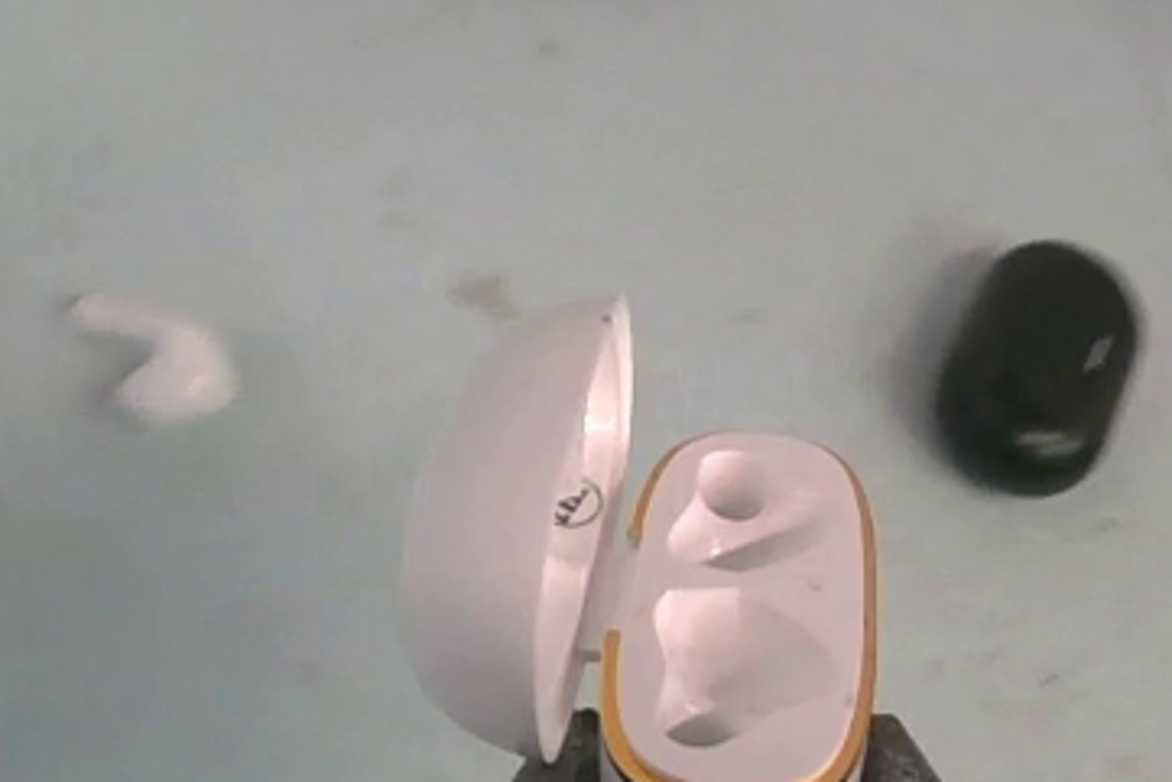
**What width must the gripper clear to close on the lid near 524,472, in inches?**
0.7 in

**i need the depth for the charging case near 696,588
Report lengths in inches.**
4.8 in

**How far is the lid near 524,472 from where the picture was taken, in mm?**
110 mm

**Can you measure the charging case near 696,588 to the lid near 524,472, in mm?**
20 mm

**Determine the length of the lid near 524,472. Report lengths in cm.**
3.7 cm

